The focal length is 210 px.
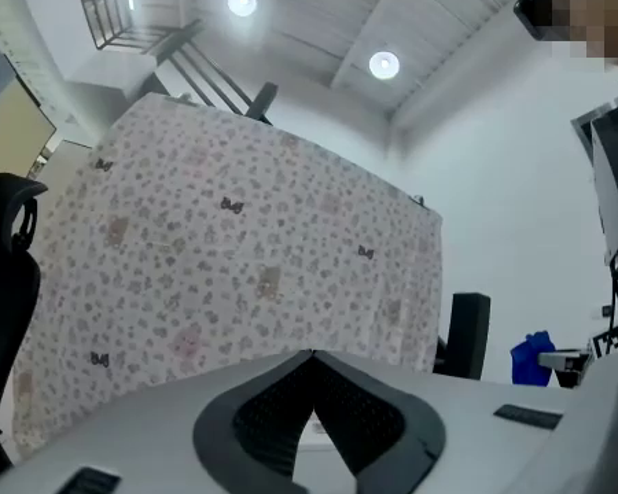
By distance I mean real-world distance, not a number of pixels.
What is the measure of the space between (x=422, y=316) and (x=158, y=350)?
1.094 meters

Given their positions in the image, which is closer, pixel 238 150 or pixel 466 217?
pixel 238 150

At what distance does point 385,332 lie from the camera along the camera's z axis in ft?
2.668

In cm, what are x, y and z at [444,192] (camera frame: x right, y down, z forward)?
(173.9, -69.5, 232.3)

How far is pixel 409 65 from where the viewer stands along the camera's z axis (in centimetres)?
263.0

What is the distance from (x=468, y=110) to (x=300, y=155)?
9.722 ft

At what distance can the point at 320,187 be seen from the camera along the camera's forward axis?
872 millimetres

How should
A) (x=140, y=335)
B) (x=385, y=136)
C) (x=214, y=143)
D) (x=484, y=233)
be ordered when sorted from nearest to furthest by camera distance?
(x=140, y=335), (x=214, y=143), (x=484, y=233), (x=385, y=136)

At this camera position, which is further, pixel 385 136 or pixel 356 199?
pixel 385 136

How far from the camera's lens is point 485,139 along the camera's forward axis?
1818 millimetres

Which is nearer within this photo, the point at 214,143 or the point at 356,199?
the point at 214,143

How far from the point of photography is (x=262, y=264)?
0.722 metres

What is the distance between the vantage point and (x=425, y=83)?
9.431 ft

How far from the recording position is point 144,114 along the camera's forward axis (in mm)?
686

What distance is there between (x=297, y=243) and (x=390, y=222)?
493 mm

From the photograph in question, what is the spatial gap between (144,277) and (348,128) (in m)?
3.866

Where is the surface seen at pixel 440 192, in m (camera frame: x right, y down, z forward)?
(1.731, -0.714, 2.403)

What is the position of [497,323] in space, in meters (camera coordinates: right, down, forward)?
(1.519, 0.633, 1.267)

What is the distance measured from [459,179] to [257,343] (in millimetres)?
2763

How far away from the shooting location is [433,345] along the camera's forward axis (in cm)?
89.3

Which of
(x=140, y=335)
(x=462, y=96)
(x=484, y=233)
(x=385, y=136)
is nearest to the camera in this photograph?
(x=140, y=335)

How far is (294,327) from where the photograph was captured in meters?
0.705

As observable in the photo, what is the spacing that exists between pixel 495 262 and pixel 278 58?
4.637m
